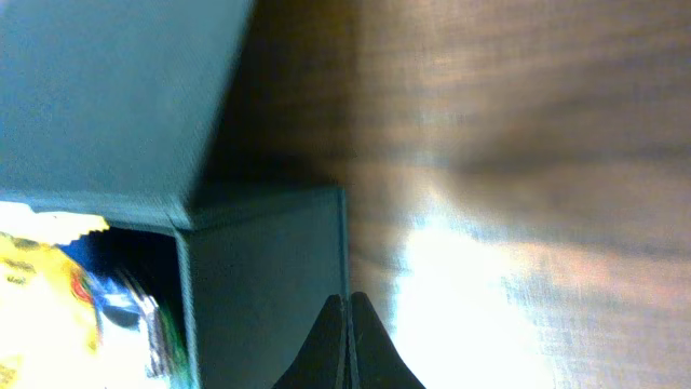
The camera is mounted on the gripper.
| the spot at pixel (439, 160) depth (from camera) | 13.1cm |
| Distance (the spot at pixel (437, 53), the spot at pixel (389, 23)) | 2.3cm |
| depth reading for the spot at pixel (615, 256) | 11.0cm |
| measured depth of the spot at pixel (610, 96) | 10.5cm |
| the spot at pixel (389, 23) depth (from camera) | 13.2cm |
